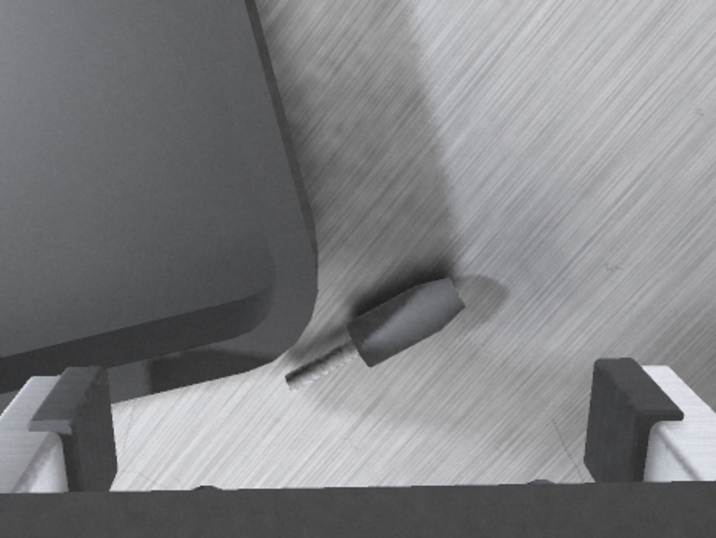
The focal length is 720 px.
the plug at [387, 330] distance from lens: 150 millimeters.
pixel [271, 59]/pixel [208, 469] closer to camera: Pixel [271, 59].
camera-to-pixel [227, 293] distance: 153 millimeters.
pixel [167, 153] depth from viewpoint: 142 millimeters.
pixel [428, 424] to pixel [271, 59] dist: 89 millimeters.
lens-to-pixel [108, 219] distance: 146 millimeters.
